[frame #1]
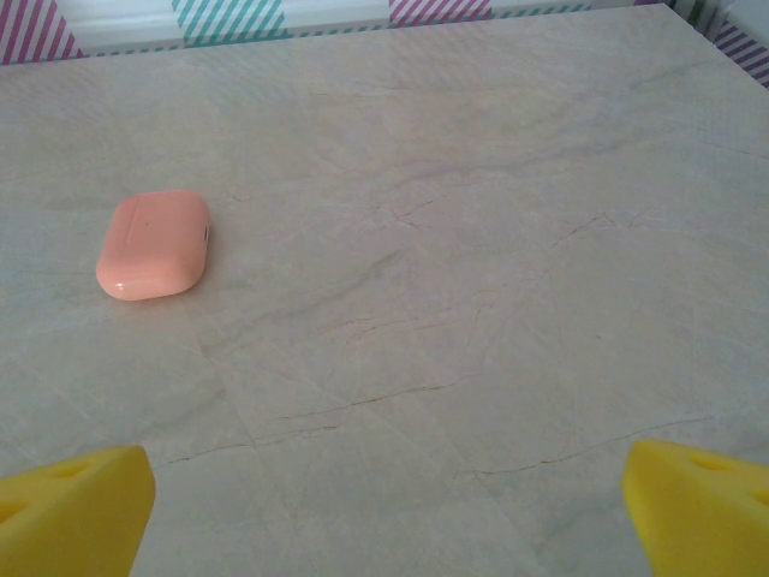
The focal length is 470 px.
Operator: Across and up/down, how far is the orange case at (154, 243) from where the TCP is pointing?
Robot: 10.0 centimetres to the left, 0.0 centimetres up
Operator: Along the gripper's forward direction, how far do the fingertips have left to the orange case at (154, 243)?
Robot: 12.4 centimetres
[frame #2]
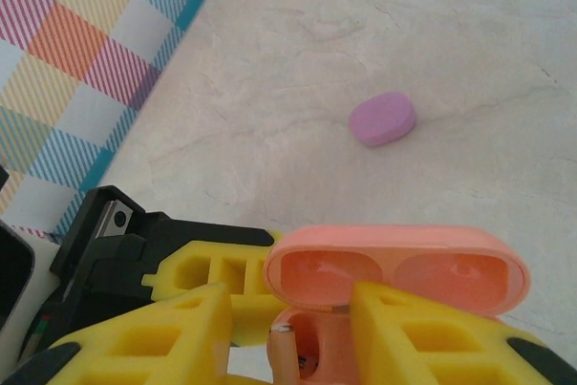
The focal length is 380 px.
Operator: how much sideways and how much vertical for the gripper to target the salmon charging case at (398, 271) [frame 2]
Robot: 2.5 centimetres to the right, 1.1 centimetres up
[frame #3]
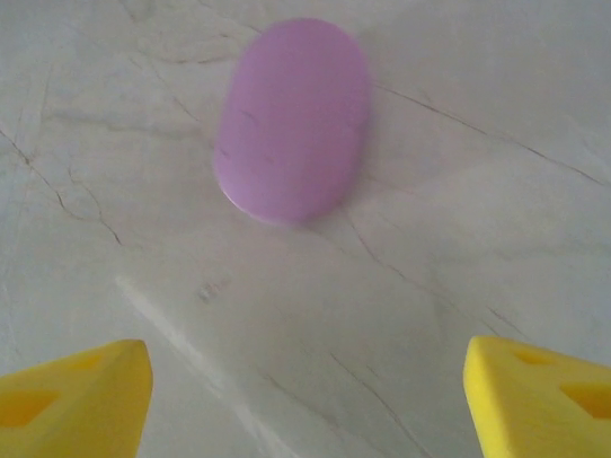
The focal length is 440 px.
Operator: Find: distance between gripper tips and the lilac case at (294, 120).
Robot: 6.6 centimetres
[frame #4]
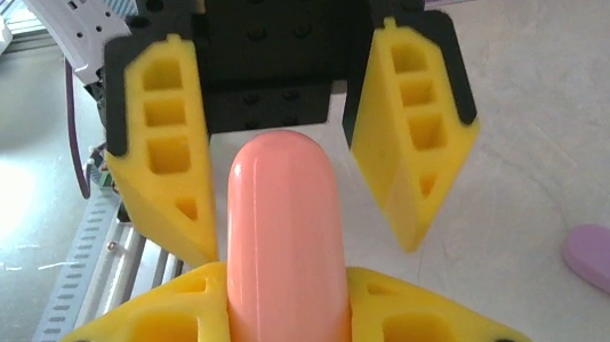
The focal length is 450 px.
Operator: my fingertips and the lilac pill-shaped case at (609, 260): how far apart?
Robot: 35.2 centimetres
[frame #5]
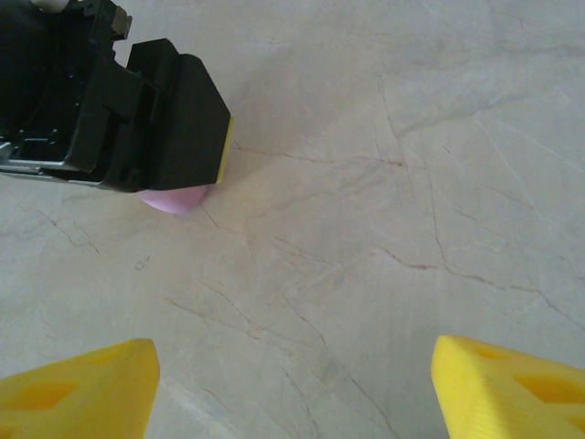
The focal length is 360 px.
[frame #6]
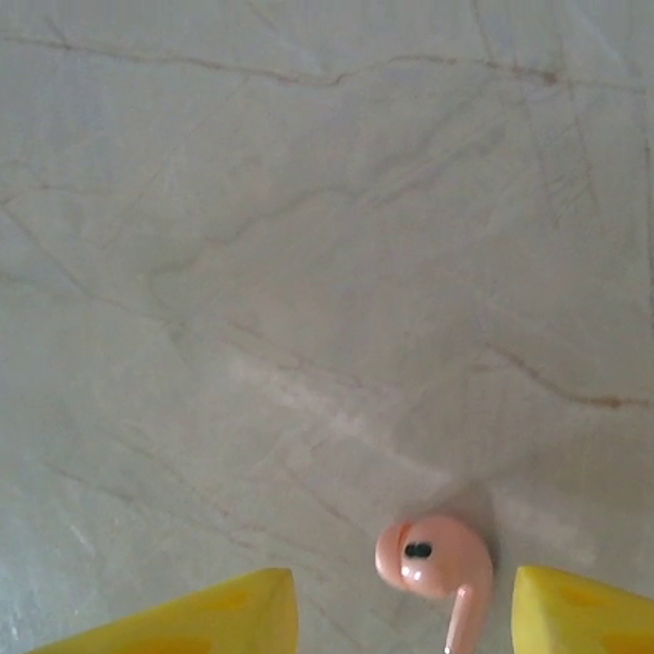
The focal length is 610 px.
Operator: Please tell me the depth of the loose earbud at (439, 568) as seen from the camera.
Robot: 11.8 centimetres
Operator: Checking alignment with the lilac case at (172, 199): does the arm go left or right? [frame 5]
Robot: left
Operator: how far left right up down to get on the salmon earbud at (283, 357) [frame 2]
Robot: 0.2 centimetres to the left, 0.6 centimetres down
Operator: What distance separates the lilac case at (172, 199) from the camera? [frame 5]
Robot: 19.9 centimetres
